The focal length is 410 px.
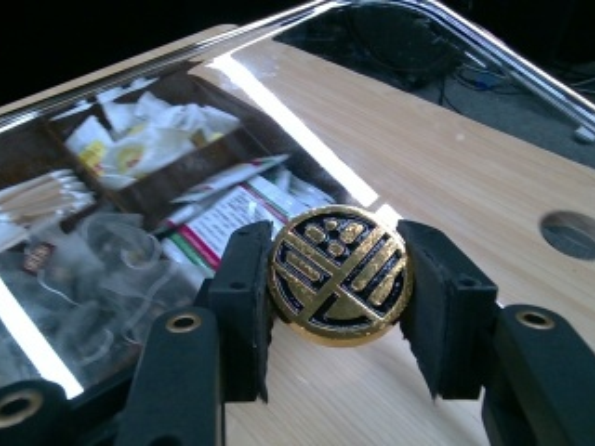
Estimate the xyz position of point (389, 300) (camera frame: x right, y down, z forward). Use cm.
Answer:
(1.9, 1.6, 8.5)

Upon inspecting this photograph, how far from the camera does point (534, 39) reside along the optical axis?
4.966 feet

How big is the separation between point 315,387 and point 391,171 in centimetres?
20.1

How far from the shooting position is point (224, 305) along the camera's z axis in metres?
0.072

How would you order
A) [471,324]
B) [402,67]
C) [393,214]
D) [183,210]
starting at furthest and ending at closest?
1. [402,67]
2. [393,214]
3. [183,210]
4. [471,324]

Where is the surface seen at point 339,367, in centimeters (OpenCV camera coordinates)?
(2.5, 8.5, 23.8)

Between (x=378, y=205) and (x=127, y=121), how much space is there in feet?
0.748

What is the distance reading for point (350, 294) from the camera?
86 mm

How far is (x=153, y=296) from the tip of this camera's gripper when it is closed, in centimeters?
13.3

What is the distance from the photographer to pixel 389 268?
88mm

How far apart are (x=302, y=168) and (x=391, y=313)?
0.221m

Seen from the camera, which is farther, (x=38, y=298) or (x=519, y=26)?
(x=519, y=26)

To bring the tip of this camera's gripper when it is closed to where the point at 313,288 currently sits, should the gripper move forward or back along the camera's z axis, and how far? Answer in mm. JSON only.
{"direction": "back", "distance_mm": 25}

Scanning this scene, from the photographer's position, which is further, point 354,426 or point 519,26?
point 519,26

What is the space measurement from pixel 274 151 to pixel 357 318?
25.9 cm

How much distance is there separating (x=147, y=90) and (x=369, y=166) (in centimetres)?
22.0

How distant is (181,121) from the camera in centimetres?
33.6

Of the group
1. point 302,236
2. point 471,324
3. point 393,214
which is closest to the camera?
point 471,324

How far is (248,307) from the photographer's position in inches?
2.84

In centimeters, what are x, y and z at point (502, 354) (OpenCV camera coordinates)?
(3.4, 2.2, 6.6)

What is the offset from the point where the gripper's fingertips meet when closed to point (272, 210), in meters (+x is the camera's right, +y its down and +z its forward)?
(-0.025, -0.014, 0.144)

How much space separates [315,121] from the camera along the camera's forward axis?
1.371 ft

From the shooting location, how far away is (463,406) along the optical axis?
0.717 feet

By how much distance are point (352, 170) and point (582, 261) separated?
187 mm

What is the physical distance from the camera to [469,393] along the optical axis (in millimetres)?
76

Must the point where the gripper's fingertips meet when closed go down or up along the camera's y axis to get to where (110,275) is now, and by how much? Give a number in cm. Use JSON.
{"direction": "down", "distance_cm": 2.3}
